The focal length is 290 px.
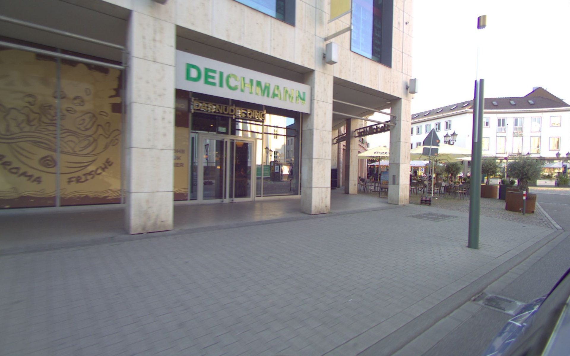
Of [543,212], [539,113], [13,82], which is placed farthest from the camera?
[539,113]

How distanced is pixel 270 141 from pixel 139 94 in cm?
4795

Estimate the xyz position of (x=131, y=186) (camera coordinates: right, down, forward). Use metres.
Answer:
(-2.96, 0.22, 5.81)

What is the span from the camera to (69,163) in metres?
7.88

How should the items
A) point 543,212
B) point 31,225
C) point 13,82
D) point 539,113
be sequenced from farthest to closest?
point 539,113
point 543,212
point 13,82
point 31,225

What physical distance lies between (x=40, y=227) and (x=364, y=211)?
27.8 ft

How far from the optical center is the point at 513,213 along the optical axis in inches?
414

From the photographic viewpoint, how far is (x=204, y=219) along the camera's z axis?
742 centimetres

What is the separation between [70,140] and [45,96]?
1148 mm

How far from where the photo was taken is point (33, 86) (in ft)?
24.1

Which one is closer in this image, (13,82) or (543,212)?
(13,82)

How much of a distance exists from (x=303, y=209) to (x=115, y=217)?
16.9 feet

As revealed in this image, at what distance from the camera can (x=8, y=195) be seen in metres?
7.13

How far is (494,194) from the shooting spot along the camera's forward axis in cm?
1806

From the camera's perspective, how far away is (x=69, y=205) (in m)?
7.85

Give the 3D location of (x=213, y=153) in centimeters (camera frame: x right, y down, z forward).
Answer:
(-731, -217, 3177)

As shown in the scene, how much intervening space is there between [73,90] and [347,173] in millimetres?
13358

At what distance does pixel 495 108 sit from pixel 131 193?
55.5 metres

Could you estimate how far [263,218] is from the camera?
7872mm

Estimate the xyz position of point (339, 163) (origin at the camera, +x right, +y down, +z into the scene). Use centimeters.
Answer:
(442, -78, 2249)

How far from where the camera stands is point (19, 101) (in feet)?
23.7

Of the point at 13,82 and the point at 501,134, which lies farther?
the point at 501,134

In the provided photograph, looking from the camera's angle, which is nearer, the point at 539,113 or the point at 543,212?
the point at 543,212
